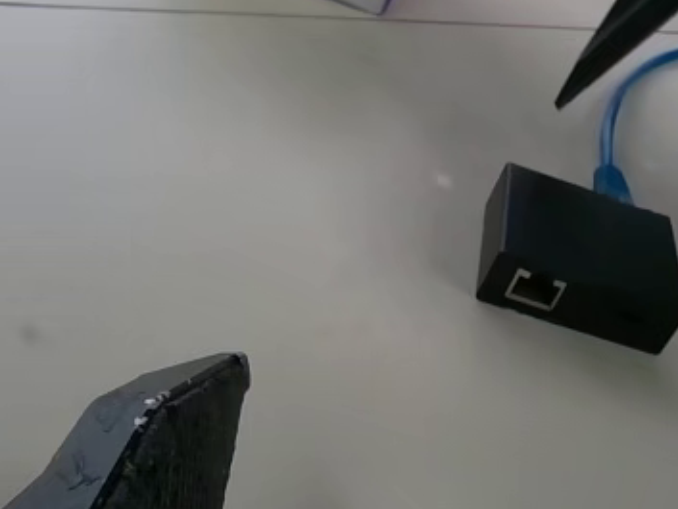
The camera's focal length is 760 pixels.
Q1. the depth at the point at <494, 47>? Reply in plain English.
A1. Approximately 28.7 cm.

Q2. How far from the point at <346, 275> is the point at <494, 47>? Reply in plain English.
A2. I get 14.4 cm.

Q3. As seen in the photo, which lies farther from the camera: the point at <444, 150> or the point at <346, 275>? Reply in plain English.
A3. That would be the point at <444, 150>.

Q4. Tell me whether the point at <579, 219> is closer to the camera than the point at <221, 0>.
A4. yep

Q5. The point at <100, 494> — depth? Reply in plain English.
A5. Approximately 6.5 cm.

